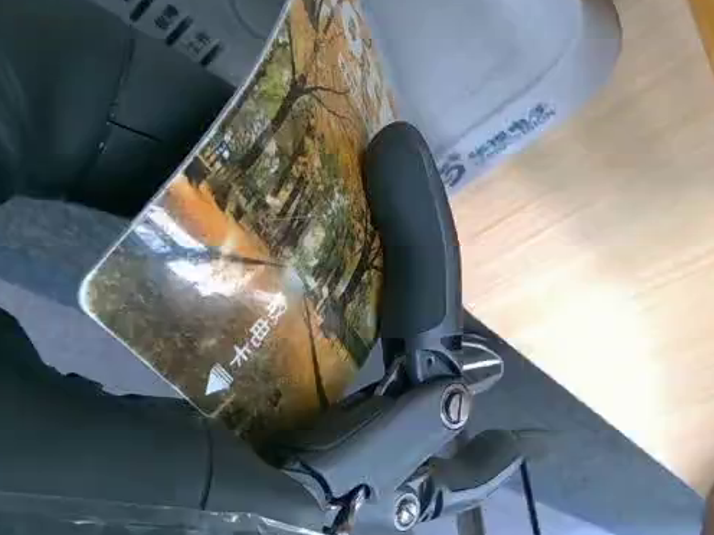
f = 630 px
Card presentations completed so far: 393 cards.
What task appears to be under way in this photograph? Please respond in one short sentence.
A gripper is holding a card near a pale electronic device.

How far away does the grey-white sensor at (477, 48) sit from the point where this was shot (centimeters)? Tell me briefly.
Roughly 14.7 cm from the viewpoint.

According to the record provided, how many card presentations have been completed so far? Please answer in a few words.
393 cards

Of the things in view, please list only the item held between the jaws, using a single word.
Card

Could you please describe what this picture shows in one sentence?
A dark grey gripper holds a glossy card printed with an autumn woodland scene, with a pale device and a light wooden surface behind it.

